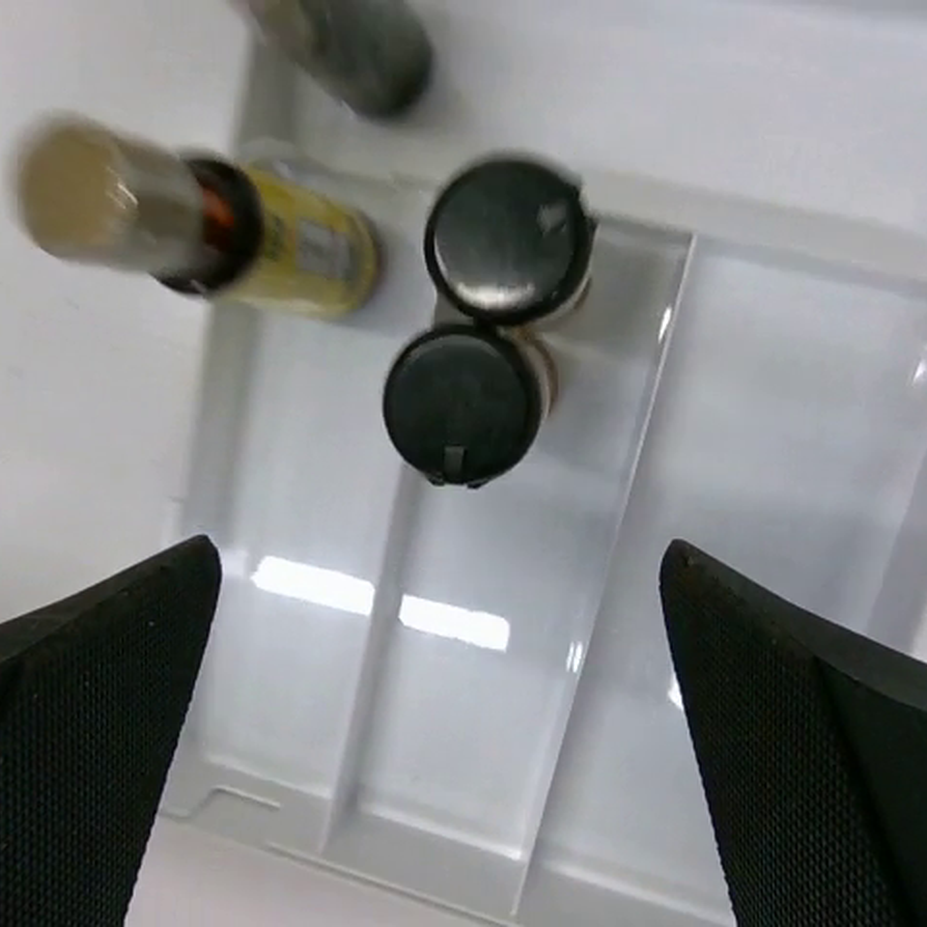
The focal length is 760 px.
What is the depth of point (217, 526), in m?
0.321
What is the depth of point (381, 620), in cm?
31.6
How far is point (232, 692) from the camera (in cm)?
33.3
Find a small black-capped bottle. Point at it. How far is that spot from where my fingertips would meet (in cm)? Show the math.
Where the fingertips would meet: at (437, 555), depth ≈ 14.9 cm
Small black-capped bottle: at (470, 396), depth ≈ 18.7 cm
Ahead = object depth - fingertip depth = 18.7 - 14.9 = 3.8 cm
Right of the fingertips ≈ 0.7 cm
Down from the fingertips ≈ -3.4 cm
Total distance = sqrt(ahead^2 + right^2 + down^2) = sqrt(3.8^2 + 0.7^2 + (-3.4)^2) = 5.1 cm
